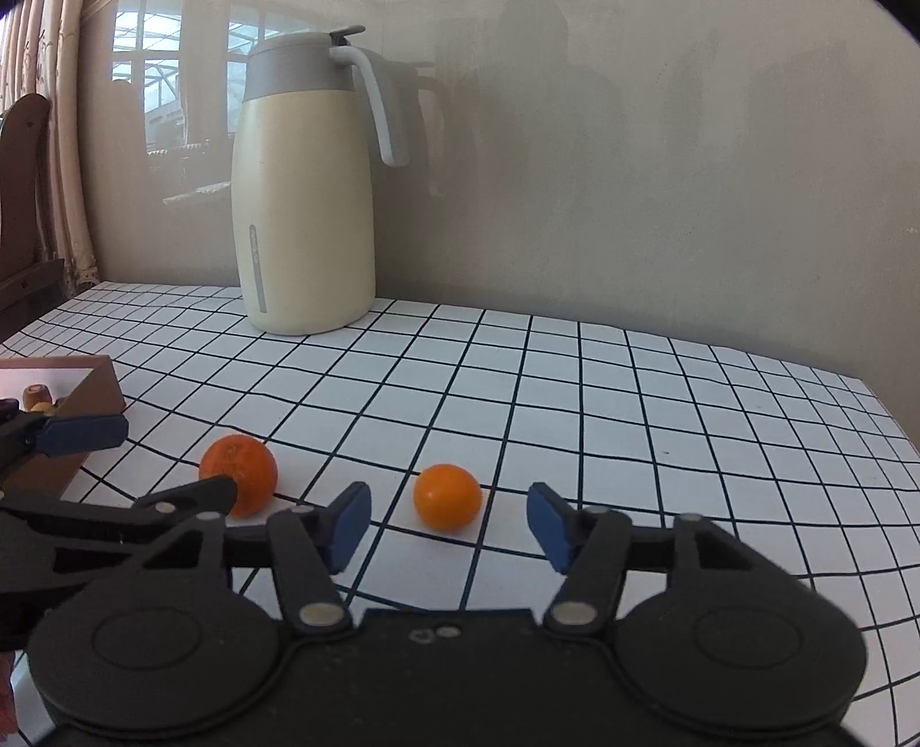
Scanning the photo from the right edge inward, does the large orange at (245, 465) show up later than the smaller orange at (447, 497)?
yes
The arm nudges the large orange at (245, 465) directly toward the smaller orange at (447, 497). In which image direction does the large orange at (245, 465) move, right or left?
right
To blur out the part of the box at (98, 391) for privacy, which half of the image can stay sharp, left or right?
right
